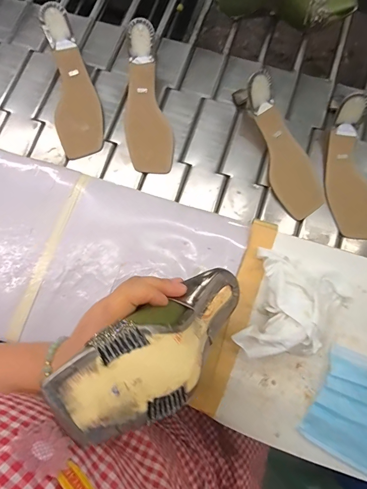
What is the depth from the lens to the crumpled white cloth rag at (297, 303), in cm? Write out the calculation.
Edges: (296, 263), (249, 357)
Physical span across the line of sight ≈ 12.6 cm
Apparent span = √((296 - 249)² + (357 - 263)²) = 105 px
Focal length ≈ 320 px
Depth = focal length × physical span / apparent span = 320 × 12.6 / 105 = 38.4 cm
